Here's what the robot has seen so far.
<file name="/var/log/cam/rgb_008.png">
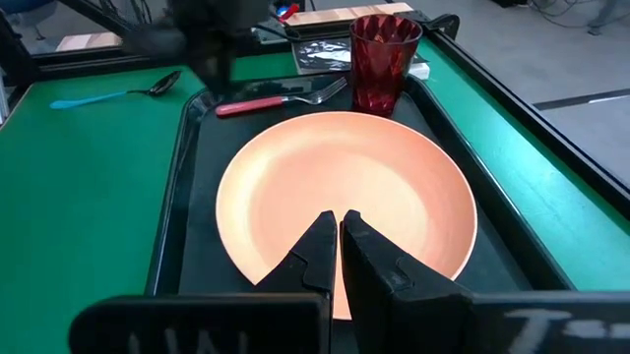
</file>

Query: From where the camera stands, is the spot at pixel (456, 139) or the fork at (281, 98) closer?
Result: the spot at pixel (456, 139)
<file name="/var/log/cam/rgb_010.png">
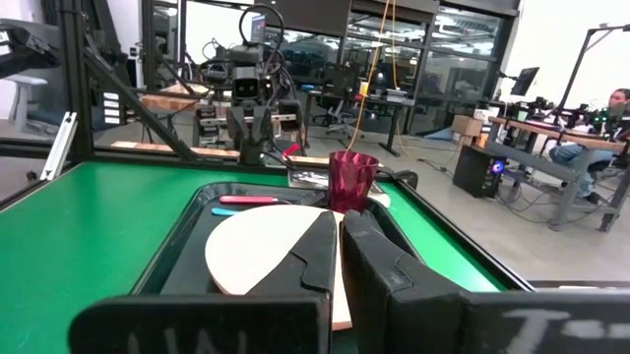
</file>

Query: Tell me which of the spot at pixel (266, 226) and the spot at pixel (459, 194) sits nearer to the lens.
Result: the spot at pixel (266, 226)
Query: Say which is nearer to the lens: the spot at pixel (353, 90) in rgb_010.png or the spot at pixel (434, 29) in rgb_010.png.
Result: the spot at pixel (353, 90) in rgb_010.png
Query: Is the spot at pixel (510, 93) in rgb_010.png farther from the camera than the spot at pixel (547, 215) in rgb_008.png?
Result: yes
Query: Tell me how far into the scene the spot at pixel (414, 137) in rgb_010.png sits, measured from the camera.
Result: 5117 mm
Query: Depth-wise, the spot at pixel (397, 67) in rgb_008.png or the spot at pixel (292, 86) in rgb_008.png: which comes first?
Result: the spot at pixel (397, 67) in rgb_008.png
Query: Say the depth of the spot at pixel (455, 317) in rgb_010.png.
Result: 36 mm
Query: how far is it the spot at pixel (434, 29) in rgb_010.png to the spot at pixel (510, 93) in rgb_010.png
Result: 1536 mm
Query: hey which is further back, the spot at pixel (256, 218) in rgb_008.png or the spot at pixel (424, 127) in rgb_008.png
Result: the spot at pixel (424, 127) in rgb_008.png
